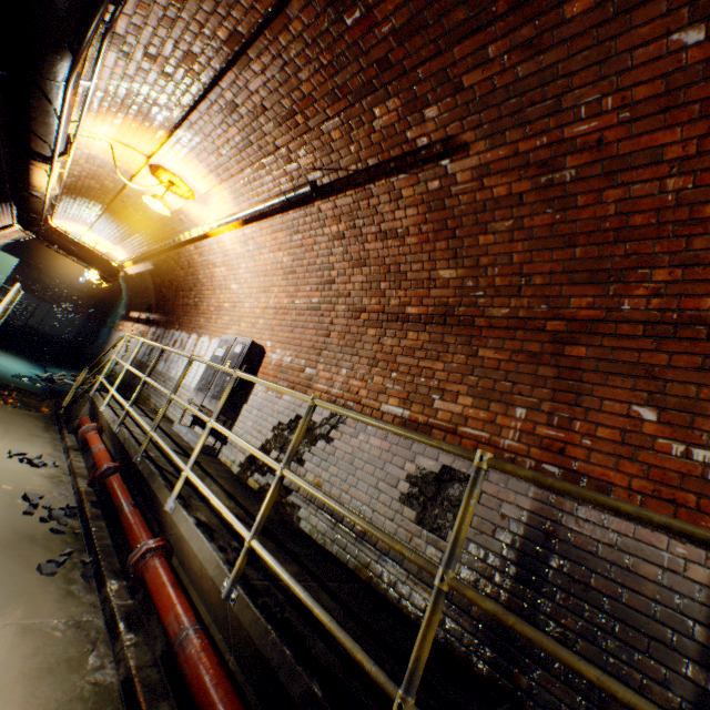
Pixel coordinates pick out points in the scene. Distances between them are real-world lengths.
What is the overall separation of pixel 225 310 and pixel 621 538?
7.25 m

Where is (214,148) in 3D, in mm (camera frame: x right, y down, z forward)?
(-1808, -2666, 4574)

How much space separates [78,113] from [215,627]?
6.08m

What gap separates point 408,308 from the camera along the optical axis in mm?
3932

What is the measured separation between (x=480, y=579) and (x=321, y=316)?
3.61 m

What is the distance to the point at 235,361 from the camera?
5.91m

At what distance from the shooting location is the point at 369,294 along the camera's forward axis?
172 inches

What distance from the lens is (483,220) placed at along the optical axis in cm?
315

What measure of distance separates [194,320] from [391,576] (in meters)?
7.73

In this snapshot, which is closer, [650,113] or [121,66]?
[650,113]

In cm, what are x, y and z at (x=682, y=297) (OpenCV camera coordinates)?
(211, -37, 229)

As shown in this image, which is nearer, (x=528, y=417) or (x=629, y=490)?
(x=629, y=490)

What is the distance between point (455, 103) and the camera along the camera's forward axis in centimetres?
280

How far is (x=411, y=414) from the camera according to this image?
3.58m

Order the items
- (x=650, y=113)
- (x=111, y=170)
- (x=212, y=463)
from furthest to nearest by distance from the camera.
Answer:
(x=111, y=170) > (x=212, y=463) > (x=650, y=113)

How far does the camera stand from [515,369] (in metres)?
3.01

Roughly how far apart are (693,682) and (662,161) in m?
2.90

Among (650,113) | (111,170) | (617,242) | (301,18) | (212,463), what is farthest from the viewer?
(111,170)

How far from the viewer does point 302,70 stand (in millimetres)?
3053

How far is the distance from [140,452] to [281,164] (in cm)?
383

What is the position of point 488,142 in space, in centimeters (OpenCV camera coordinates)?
(107, -169, 283)

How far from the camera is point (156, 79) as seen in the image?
385 centimetres

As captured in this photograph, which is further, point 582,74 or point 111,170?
point 111,170
